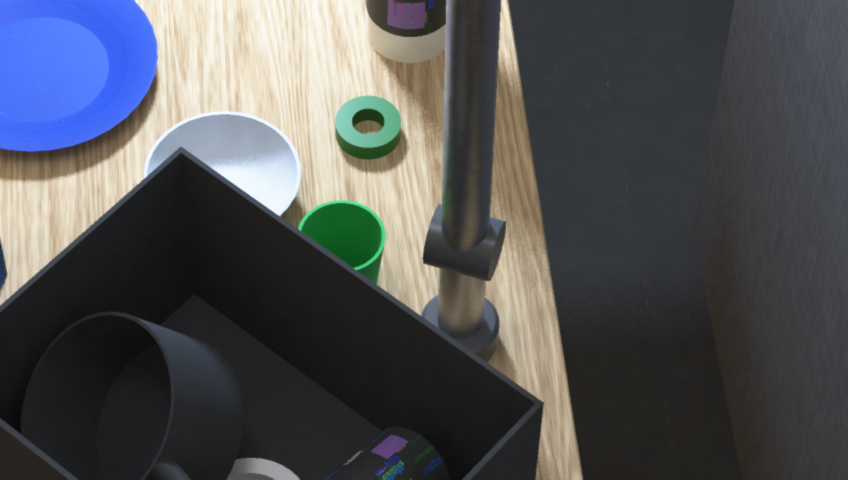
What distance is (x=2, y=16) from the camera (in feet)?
8.474

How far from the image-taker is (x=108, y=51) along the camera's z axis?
2.563 metres

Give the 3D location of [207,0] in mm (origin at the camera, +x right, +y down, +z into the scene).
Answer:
(-219, -243, 2611)

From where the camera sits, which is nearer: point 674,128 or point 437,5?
point 437,5

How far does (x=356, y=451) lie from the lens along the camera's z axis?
2304 millimetres

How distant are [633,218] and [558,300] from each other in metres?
0.173

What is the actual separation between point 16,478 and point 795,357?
43.00 inches

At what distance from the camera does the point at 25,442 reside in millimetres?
2052

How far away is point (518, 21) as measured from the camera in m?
3.704

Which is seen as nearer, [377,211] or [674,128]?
[377,211]

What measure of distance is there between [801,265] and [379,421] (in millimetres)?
717

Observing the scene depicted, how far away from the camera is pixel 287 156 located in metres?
2.458

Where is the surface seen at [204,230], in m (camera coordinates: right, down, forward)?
(-0.195, -0.008, 2.294)

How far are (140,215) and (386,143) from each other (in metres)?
0.341

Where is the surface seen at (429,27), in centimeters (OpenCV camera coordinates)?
(0.5, -20.9, 253.1)

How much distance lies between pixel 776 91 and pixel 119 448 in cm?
99.6

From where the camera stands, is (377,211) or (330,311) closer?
(330,311)

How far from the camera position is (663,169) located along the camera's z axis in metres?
3.555

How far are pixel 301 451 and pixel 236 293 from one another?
0.513 feet

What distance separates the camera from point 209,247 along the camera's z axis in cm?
231.0

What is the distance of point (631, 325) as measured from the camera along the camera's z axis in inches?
134.02

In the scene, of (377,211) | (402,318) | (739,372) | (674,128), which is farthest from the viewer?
(674,128)

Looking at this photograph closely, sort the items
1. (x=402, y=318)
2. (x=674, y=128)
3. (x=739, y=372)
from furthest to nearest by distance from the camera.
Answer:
1. (x=674, y=128)
2. (x=739, y=372)
3. (x=402, y=318)
